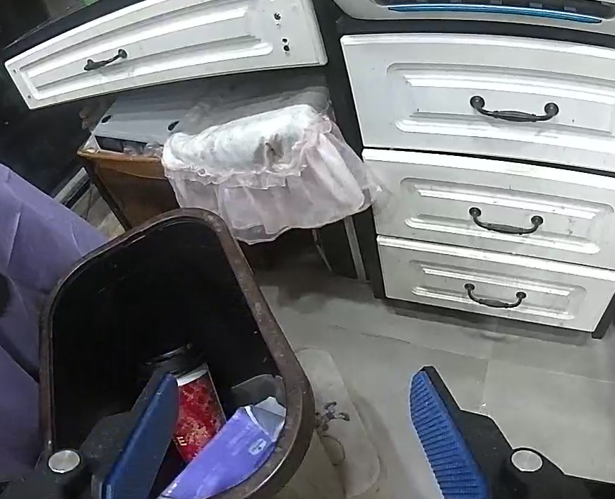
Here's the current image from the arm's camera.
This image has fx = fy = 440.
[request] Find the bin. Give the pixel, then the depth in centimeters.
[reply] column 167, row 231, 43 cm
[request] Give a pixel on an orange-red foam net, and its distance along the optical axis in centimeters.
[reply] I don't see an orange-red foam net.
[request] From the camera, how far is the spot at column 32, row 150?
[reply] 148 cm.
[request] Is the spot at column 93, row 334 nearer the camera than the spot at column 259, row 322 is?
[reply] No.
